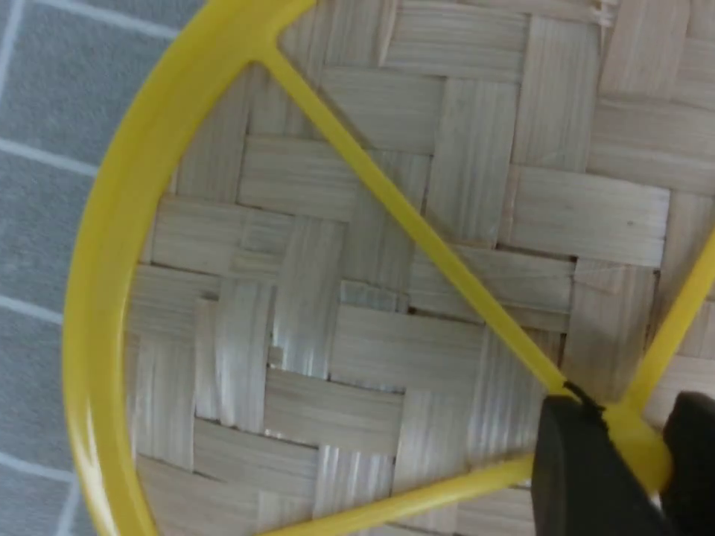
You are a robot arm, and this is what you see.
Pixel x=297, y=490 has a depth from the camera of 13.1 cm.
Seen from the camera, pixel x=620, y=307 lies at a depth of 12.0 cm.
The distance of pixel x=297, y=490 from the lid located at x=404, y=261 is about 5.0 cm.
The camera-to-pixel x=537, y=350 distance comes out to 11.6 cm.
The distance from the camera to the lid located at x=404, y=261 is 12.4 cm.
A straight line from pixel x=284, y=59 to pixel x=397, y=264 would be 4.3 cm long.
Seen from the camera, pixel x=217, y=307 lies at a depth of 12.8 cm.
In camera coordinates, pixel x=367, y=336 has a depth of 12.6 cm.
